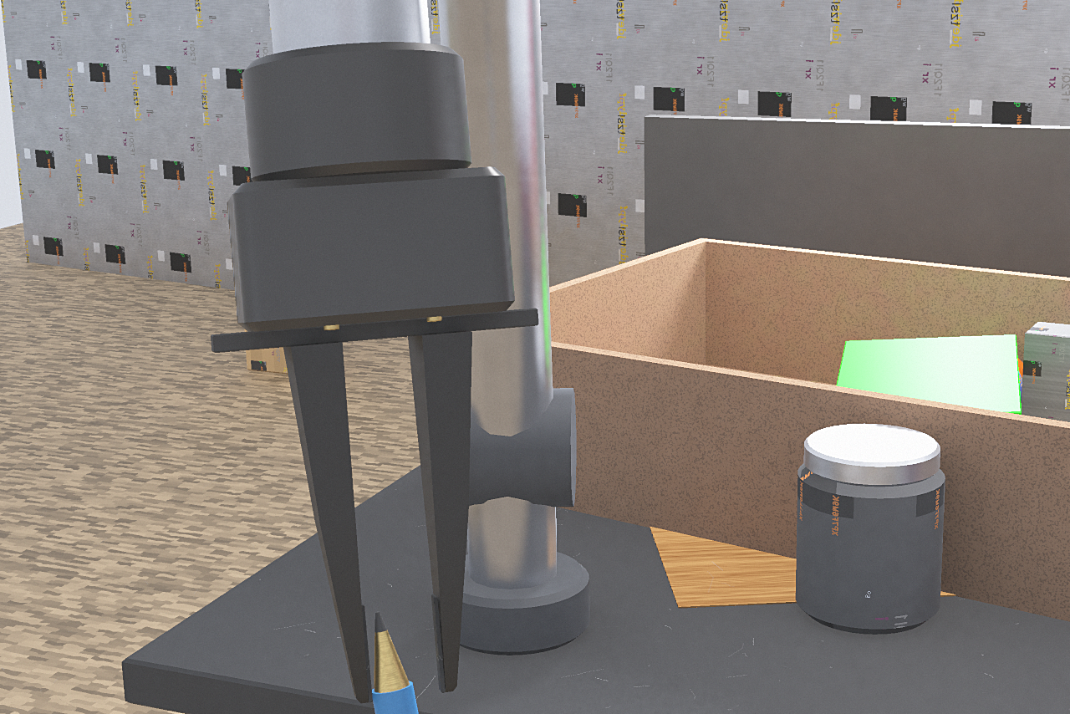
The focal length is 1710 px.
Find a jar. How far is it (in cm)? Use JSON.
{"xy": [869, 528], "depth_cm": 98.6}
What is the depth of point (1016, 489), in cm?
102.3
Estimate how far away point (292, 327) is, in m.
0.549
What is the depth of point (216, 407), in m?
4.235
